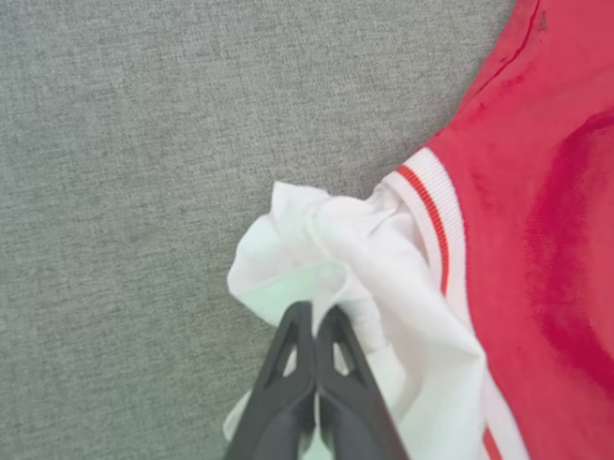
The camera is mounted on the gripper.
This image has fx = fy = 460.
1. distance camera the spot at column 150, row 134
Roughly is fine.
6 in
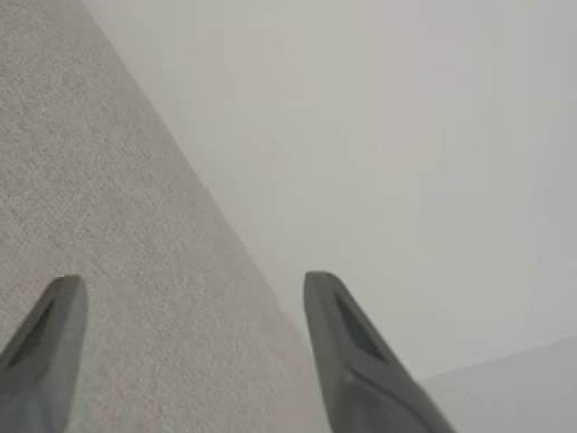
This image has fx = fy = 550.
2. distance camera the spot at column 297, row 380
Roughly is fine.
15 in
